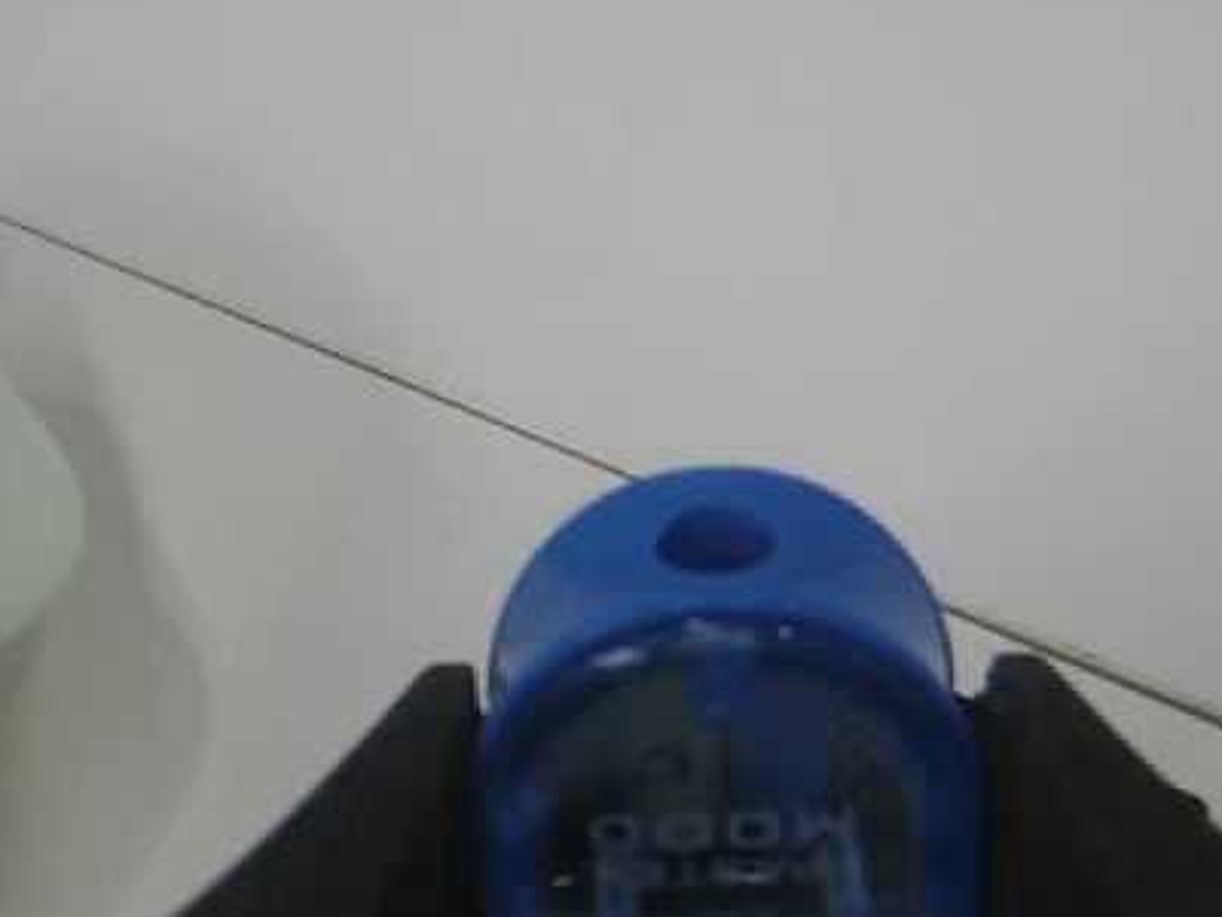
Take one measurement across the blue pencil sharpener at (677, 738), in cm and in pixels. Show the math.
Actual span ≈ 3.4 cm
Edges: (478, 752), (963, 718)
Apparent span = √((963 − 478)² + (752 − 718)²) = 486 px
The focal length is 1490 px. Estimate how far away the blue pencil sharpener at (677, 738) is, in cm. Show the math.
Distance = focal length × actual span ÷ apparent span = 1490 × 3.4 ÷ 486 = 10.4 cm
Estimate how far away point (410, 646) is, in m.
0.288
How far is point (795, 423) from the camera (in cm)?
32.0
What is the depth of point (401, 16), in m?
0.403
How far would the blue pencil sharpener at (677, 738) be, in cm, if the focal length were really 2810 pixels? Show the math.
Distance = focal length × actual span ÷ apparent span = 2810 × 3.4 ÷ 486 = 19.7 cm
